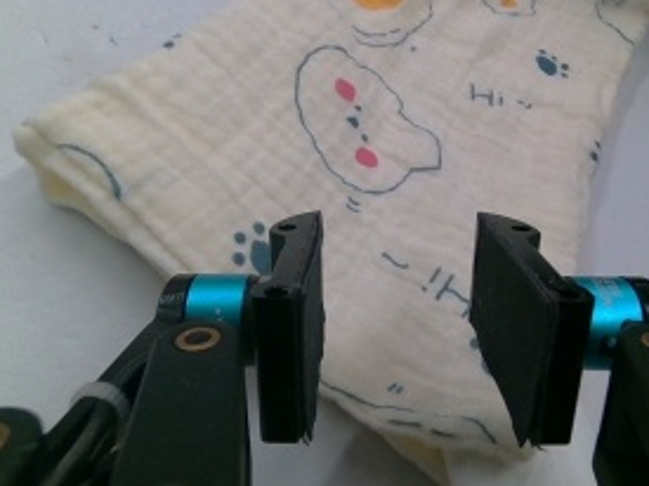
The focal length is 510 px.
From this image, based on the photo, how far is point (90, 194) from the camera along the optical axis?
0.125m

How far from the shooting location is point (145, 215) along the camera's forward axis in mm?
125

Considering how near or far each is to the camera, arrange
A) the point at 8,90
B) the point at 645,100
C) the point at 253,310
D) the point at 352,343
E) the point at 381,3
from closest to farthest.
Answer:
the point at 253,310 < the point at 352,343 < the point at 8,90 < the point at 381,3 < the point at 645,100

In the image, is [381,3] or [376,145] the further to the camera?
[381,3]

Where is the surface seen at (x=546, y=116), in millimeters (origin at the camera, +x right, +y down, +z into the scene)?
(88, -50, 198)

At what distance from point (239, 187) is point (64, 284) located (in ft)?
0.161

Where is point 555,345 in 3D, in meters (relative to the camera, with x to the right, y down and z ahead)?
(0.032, 0.014, 0.070)

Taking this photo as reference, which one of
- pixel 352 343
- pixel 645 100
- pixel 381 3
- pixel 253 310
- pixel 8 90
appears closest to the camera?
pixel 253 310

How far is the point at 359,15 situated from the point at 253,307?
0.157m

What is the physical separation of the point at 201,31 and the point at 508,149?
11.3cm

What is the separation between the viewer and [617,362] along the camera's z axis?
6.7cm

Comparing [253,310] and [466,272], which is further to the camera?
[466,272]

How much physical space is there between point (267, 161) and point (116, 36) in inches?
3.37

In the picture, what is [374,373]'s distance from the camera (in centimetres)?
11.3

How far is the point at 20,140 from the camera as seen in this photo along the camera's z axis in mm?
127

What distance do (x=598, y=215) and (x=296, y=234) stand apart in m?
0.134

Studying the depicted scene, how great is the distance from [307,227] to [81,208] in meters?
0.069

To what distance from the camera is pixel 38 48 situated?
17.3 cm

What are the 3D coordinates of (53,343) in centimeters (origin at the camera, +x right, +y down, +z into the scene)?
(-6.2, 2.3, 12.0)

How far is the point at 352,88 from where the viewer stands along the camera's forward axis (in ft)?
0.569

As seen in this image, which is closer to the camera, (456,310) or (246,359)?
(246,359)

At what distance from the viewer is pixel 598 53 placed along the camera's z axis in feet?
0.737

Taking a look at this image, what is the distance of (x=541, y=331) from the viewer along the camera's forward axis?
7.1 centimetres
